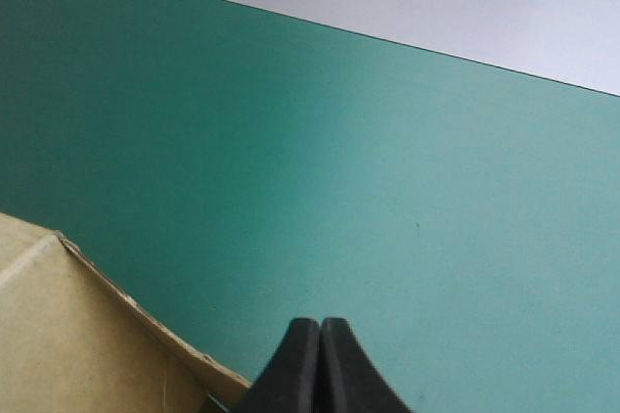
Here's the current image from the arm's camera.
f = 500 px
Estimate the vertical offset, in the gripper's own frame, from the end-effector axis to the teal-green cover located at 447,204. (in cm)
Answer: The up/down move of the end effector in its own frame that lines it up with the teal-green cover located at 447,204 is 7.9 centimetres down.
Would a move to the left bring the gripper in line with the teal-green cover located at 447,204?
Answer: nope
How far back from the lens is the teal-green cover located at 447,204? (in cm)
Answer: The teal-green cover located at 447,204 sits about 47.1 centimetres away.
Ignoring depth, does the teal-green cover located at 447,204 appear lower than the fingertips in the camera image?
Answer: Nope.
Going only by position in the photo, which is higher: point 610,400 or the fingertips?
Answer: In the photo, the fingertips appear higher than point 610,400.
